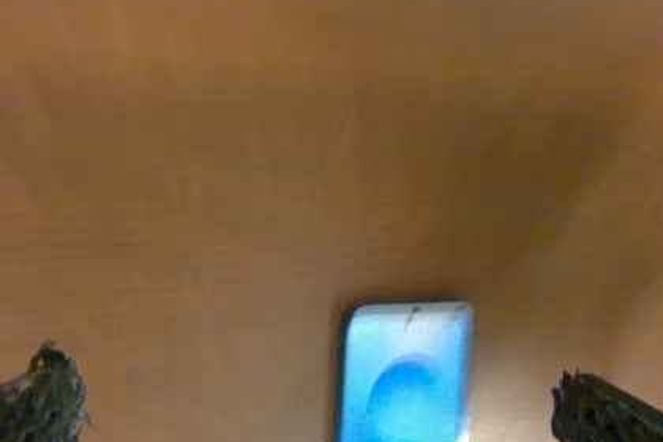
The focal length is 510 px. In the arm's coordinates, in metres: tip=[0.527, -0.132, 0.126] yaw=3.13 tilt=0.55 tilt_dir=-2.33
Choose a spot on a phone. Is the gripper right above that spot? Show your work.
Phone: at (408, 340)
Going straight down, the gripper lands at: (202, 273)
Gap right in the image: about 0.100 m
Gap up in the image: about -0.038 m
Image right, in the arm's axes = (cos(yaw), sin(yaw)) = (cos(3.13), sin(3.13)) = (-1.000, 0.012)
Image up, in the arm's axes = (-sin(yaw), cos(yaw)) = (-0.012, -1.000)
Move = gap right * image right + gap up * image up = 0.100 * (-1.000, 0.012) + (-0.038) * (-0.012, -1.000) = (-0.100, 0.039) m
New position = tip + move = (0.527, -0.132) + (-0.100, 0.039) = (0.427, -0.093) m
Length of the move = sqrt((-0.100)^2 + 0.039^2) = 0.107 m
Lined up (within 0.02 m)? 0.107 >= 0.02, so no
